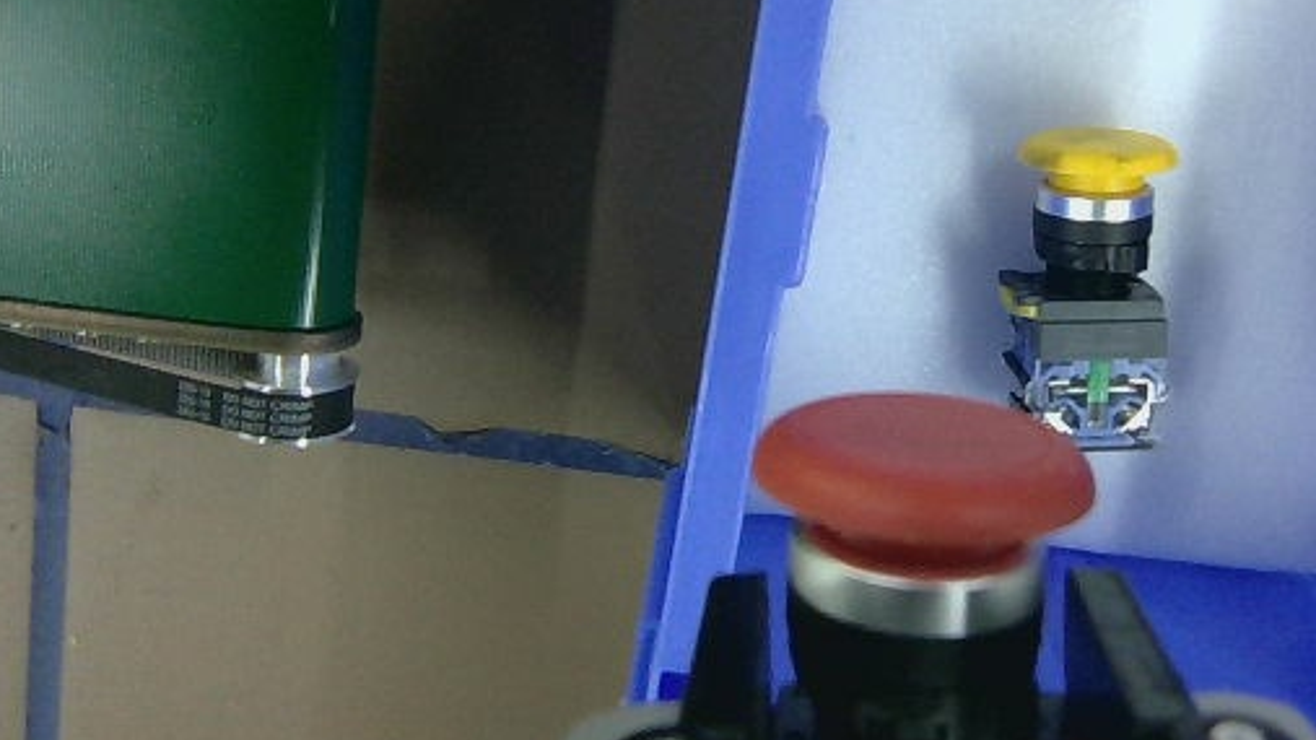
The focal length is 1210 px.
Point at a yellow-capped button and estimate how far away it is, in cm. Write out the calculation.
Pixel: (1094, 162)
Edges: (1023, 162), (1177, 162)
Size in the image = 1177 - 1023 = 154 px
Actual size ~ 3.7 cm
Depth = focal length * actual size / size in the image = 1210 * 3.7 / 154 = 29.1 cm
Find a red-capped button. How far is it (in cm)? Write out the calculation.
Pixel: (927, 481)
Edges: (754, 460), (1088, 507)
Size in the image = sqrt((1088 - 754)**2 + (507 - 460)**2) = 337 px
Actual size ~ 4.0 cm
Depth = focal length * actual size / size in the image = 1210 * 4.0 / 337 = 14.4 cm
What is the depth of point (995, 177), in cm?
32.2
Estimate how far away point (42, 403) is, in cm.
34.9
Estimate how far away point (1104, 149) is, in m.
0.293
